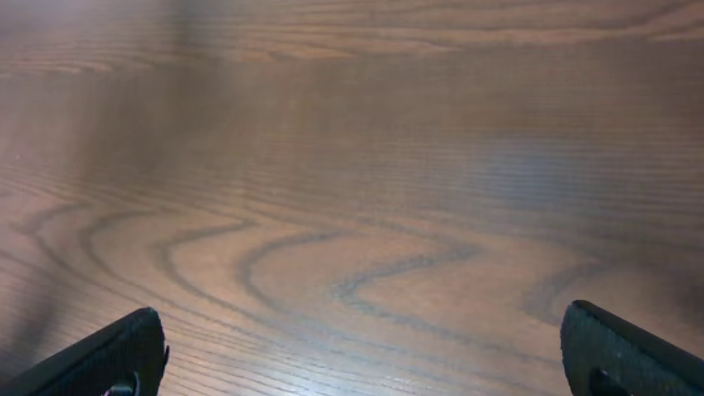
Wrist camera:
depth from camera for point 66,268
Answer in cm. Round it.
43

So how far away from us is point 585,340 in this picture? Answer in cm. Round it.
8

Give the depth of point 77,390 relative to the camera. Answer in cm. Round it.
7

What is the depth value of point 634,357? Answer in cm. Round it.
7

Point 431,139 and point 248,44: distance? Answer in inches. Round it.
10

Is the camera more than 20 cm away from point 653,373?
No.

